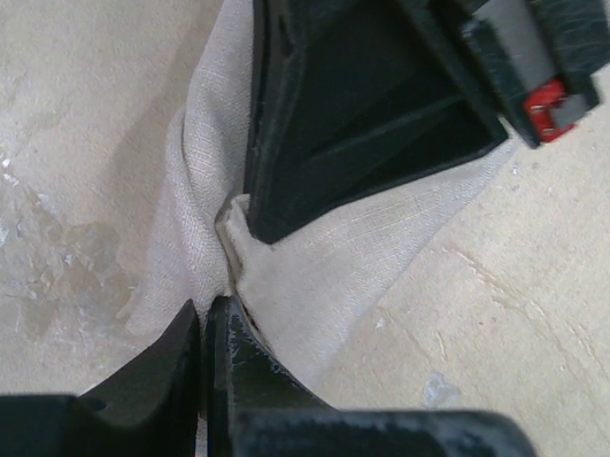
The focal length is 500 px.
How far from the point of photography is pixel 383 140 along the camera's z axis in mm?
139

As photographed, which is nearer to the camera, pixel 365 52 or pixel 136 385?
pixel 136 385

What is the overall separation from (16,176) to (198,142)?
0.216 ft

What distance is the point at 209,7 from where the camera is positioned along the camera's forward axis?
17.1cm

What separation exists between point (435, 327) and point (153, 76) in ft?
0.491

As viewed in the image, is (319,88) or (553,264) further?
(553,264)

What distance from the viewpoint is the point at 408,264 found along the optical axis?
0.206 meters

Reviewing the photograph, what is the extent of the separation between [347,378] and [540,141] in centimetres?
12.0

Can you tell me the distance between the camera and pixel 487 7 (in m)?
0.092

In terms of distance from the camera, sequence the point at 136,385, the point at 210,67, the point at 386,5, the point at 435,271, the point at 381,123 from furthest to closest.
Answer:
the point at 435,271
the point at 210,67
the point at 381,123
the point at 386,5
the point at 136,385

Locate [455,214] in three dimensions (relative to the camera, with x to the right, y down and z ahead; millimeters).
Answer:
(60, -6, 209)

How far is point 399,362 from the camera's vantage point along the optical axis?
0.688ft

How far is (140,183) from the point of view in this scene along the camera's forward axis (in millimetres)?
170

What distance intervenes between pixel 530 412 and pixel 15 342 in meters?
0.217

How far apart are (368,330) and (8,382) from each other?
0.137 meters

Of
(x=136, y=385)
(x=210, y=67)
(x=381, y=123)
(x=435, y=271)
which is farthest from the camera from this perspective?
(x=435, y=271)

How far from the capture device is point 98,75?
16.2cm

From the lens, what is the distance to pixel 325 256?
0.571 ft

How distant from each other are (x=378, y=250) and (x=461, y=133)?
5.7cm

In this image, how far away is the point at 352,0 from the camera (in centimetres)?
9.8

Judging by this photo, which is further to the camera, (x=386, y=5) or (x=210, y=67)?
(x=210, y=67)

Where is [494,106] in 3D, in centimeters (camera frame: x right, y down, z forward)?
(4.4, -2.9, 12.3)

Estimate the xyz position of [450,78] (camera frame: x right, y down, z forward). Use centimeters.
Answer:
(3.3, -3.4, 11.7)
